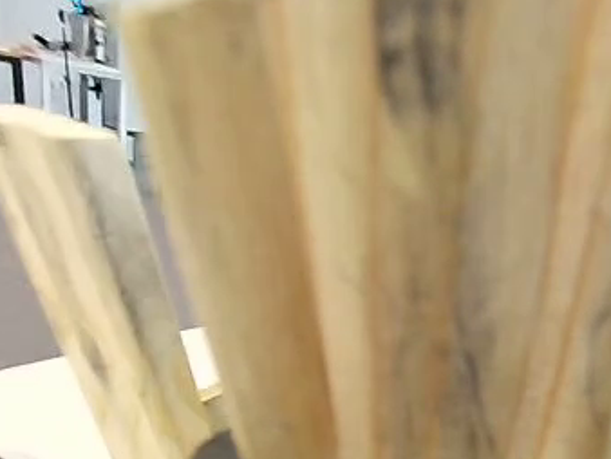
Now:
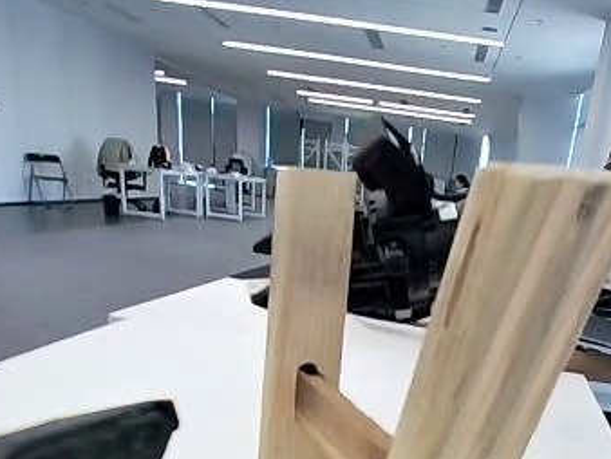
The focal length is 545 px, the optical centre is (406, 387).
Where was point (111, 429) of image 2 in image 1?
on the gripper
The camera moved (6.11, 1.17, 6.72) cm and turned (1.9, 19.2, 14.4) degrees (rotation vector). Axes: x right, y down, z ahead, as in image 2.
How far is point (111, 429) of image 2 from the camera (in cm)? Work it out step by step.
Match in image 1: it moves with the camera, so can't triangulate
Estimated depth ≈ 7.8 cm
